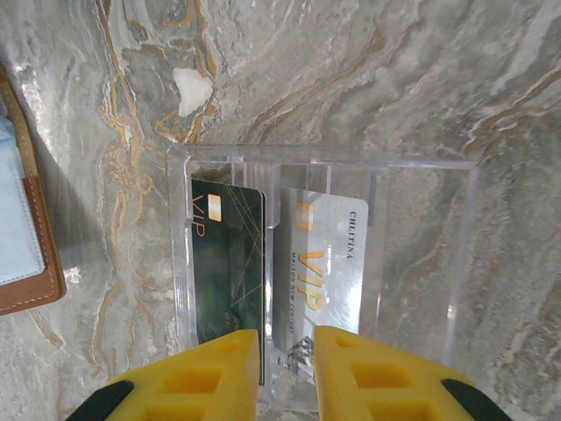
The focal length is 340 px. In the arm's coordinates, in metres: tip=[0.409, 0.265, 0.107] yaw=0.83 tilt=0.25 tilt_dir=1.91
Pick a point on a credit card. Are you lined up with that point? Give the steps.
Credit card: at (229, 212)
Where the gripper would land: (270, 274)
Error right in the picture ≈ -0.015 m
Error up in the picture ≈ 0.024 m
Picture right, in the arm's axes = (cos(yaw), sin(yaw)) = (cos(0.83), sin(0.83)) = (0.675, 0.738)
Picture up, in the arm's axes = (-sin(yaw), cos(yaw)) = (-0.738, 0.675)
Move = error right × picture right + error up × picture up = -0.015 × (0.675, 0.738) + 0.024 × (-0.738, 0.675) = (-0.028, 0.005) m
Target = tip + move = (0.409, 0.265) + (-0.028, 0.005) = (0.381, 0.270) m
Distance to move = √((-0.028)² + 0.005²) = 0.028 m
Lined up (within 0.02 m)? 0.028 ≥ 0.02, so no
